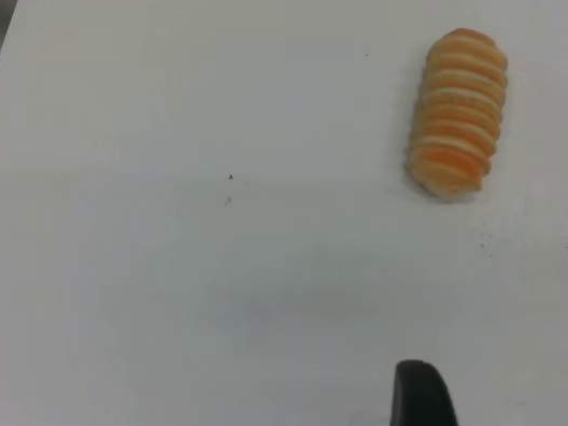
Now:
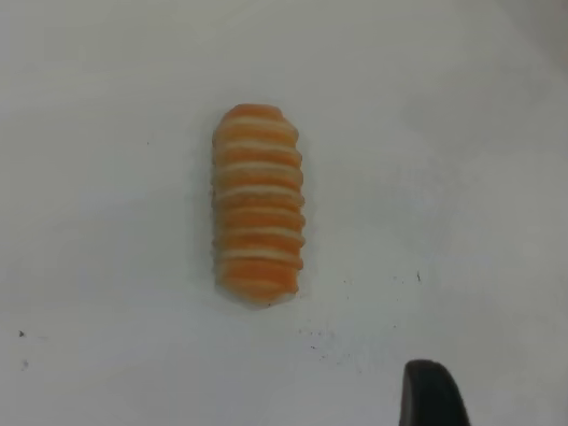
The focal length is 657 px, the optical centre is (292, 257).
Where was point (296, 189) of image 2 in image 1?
[498, 104]
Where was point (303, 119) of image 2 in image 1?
[511, 63]
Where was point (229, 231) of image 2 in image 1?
[430, 122]
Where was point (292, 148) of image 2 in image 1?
[501, 71]
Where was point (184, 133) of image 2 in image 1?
[401, 57]
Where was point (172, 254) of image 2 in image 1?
[370, 147]
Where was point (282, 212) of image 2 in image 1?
[481, 116]
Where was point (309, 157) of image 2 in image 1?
[510, 94]
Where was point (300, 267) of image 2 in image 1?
[487, 171]
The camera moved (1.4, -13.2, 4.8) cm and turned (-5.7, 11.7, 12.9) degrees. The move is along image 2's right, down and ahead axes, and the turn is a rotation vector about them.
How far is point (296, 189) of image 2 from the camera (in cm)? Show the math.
Same point in image 1: (498, 104)
Lens distortion: small
Without the rotation = (498, 104) rotated by (5.7, -11.7, -12.9) degrees = (317, 13)
Shift in y = 13 - 189 = -176 px
Pixels from centre = 13 - 257 = -244 px
Depth = (focal length · move down - pixels from centre · move ahead) / shift = (657 · (-13.2) - (-244) · 4.8) / (-176) = (-8672.4 - (-1171.2)) / (-176) = -7501.2 / (-176) = 42.6 cm
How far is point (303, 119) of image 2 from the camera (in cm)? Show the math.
Same point in image 1: (511, 63)
Lens distortion: small
Without the rotation = (511, 63) rotated by (5.7, -11.7, -12.9) degrees = (321, -31)
Shift in y = -31 - 119 = -150 px
Pixels from centre = -31 - 257 = -288 px
Depth = (focal length · move down - pixels from centre · move ahead) / shift = (657 · (-13.2) - (-288) · 4.8) / (-150) = (-8672.4 - (-1382.4)) / (-150) = -7290 / (-150) = 48.6 cm
